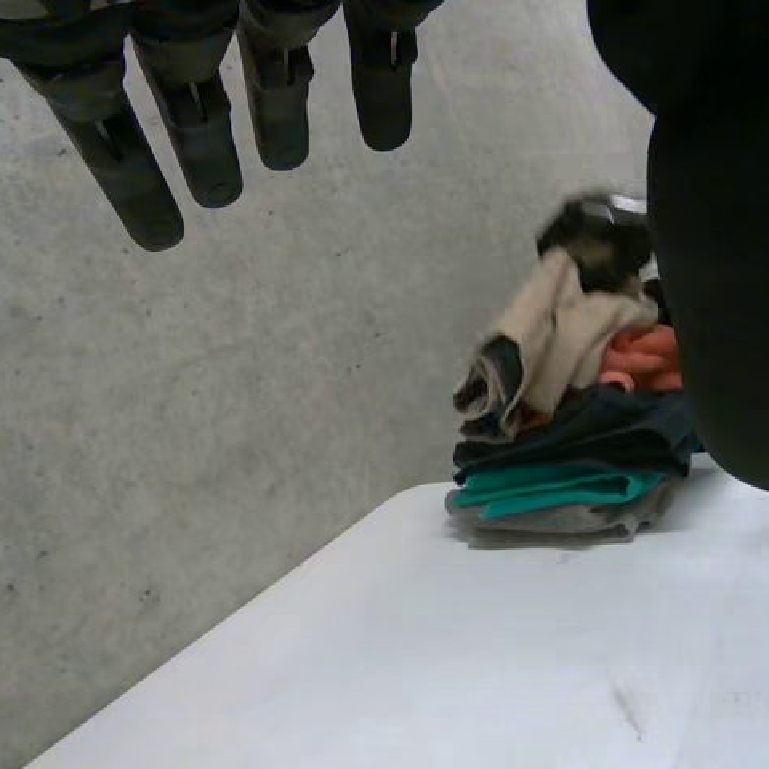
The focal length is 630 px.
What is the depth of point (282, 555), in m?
0.82
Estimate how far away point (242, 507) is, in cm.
78.8
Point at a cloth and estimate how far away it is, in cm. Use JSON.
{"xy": [643, 359], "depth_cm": 58.2}
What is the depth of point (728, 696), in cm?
36.1
